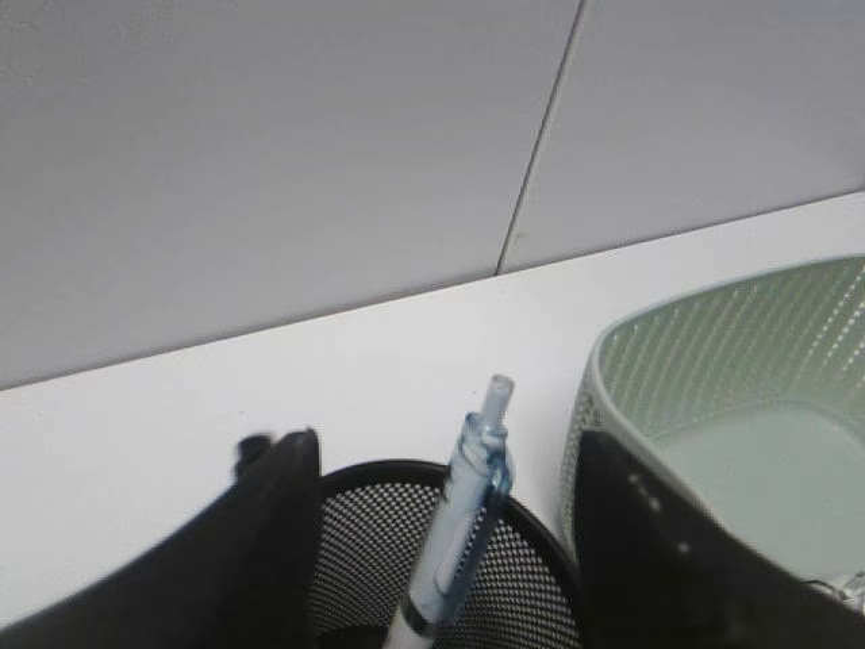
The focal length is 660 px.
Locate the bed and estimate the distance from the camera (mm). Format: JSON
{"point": null, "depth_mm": null}
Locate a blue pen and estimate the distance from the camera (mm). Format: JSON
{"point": [466, 536], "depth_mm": 158}
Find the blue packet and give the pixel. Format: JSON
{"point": null}
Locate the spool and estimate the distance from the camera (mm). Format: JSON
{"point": null, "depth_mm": null}
